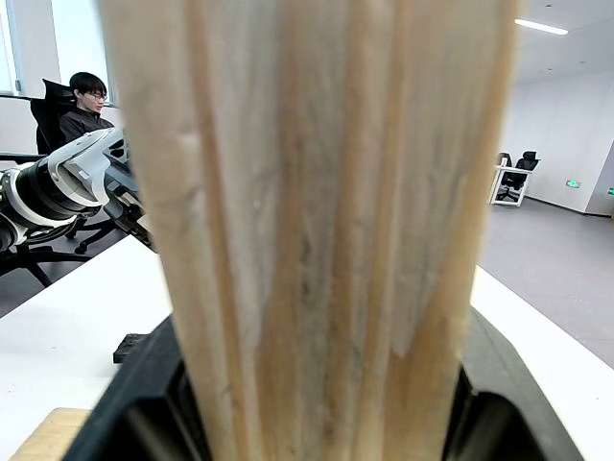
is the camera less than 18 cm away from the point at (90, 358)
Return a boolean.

False

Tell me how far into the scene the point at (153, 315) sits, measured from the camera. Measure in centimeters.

35.4 cm.

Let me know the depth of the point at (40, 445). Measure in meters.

0.201 m.

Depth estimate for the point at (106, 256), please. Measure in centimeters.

47.7 cm.

